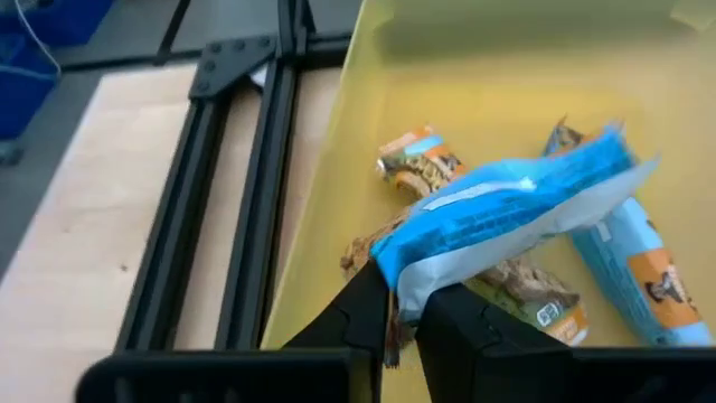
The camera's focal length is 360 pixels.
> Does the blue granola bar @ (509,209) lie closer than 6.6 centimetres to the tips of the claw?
yes
